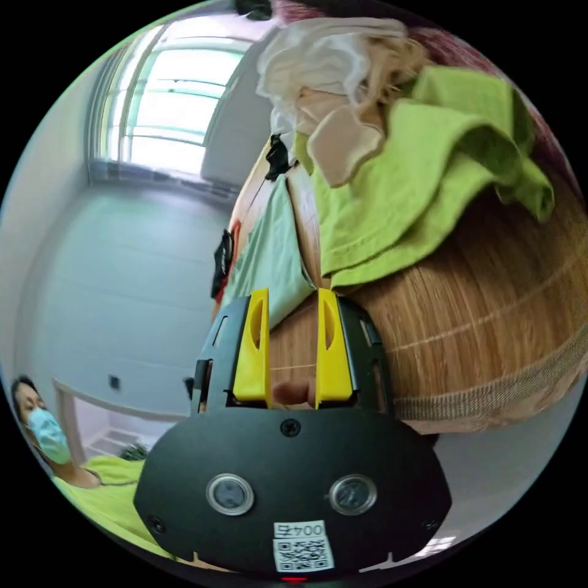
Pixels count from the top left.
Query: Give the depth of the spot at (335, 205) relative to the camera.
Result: 0.186 m
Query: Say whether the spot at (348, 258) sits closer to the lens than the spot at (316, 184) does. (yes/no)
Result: yes
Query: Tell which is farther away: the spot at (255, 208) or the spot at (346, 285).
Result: the spot at (255, 208)
